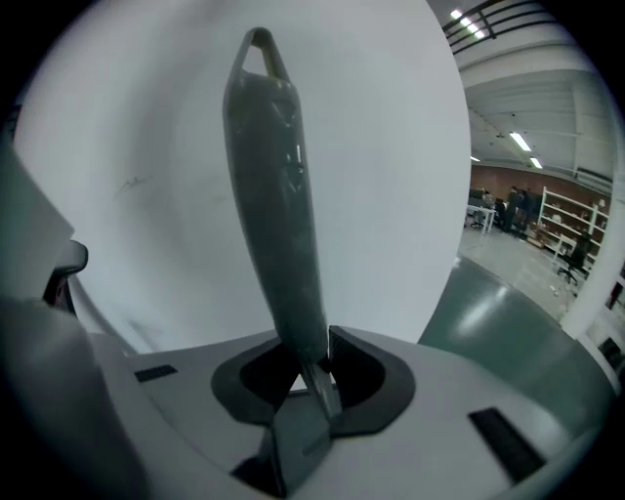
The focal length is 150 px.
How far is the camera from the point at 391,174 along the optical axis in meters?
0.264

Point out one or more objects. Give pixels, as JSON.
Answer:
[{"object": "broom handle", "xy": [269, 196]}]

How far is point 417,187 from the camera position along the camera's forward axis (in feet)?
0.916
